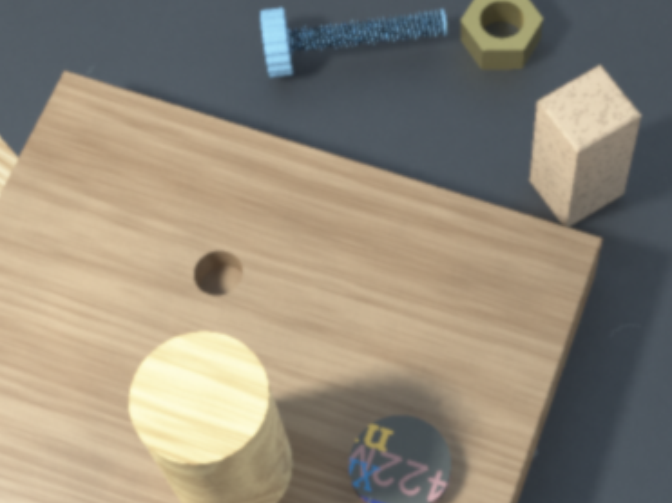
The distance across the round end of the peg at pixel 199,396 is 1.5 inches.
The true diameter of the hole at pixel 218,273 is 0.6 inches.
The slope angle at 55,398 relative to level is 0°.
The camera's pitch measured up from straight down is 25°.
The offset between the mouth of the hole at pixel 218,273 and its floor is 0.5 inches.
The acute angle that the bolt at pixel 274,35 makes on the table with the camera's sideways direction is 6°.
